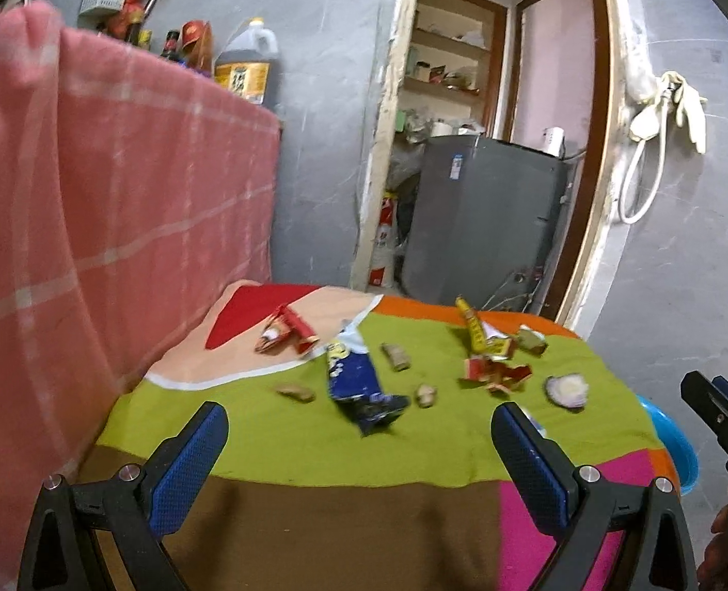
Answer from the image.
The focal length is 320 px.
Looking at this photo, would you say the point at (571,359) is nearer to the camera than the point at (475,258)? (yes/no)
Yes.
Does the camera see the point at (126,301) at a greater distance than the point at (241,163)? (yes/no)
No.
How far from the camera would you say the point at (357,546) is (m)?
0.118
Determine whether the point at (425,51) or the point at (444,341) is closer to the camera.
point at (444,341)
